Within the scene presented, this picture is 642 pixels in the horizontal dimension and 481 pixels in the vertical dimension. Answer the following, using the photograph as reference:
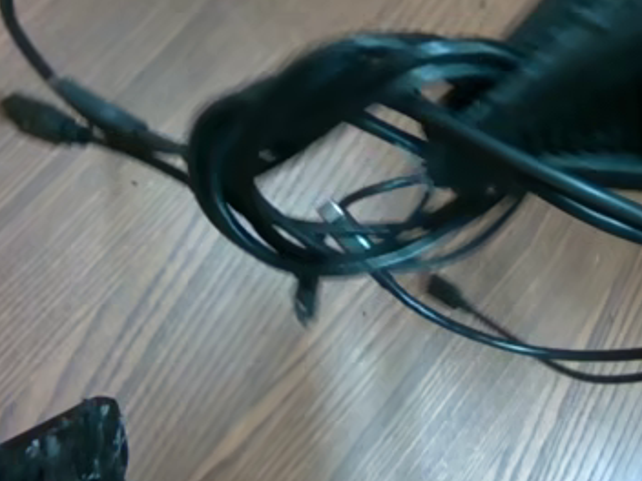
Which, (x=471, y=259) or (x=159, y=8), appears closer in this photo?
(x=471, y=259)

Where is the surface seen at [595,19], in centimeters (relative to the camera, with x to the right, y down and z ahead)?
(6.1, -4.9, 12.2)

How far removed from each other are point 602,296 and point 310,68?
0.381 m

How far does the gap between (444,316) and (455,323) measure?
0.011 m

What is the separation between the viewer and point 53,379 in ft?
1.372

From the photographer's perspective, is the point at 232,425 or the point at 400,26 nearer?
the point at 232,425

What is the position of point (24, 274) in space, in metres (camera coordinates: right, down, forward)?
(-0.192, 0.022, 0.430)

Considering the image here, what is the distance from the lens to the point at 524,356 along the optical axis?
0.427m

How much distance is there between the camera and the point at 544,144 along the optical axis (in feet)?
0.462

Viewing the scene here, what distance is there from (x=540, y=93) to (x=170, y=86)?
37.3 centimetres

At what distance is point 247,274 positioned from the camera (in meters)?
0.433

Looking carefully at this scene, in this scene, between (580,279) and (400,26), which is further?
(400,26)

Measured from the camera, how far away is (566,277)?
438mm

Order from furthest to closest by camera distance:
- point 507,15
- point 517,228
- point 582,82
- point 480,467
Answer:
1. point 507,15
2. point 517,228
3. point 480,467
4. point 582,82

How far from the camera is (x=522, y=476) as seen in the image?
0.412 meters

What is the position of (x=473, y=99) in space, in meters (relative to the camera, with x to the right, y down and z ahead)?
(0.038, -0.036, 0.144)

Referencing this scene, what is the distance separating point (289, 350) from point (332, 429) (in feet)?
0.202

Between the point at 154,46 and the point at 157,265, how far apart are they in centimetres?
16.4

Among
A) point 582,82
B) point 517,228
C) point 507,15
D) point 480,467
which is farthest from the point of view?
point 507,15

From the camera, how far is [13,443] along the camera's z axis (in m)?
0.084

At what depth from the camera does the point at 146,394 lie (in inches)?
16.43

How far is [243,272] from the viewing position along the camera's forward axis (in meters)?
0.433

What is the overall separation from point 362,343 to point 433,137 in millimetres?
300
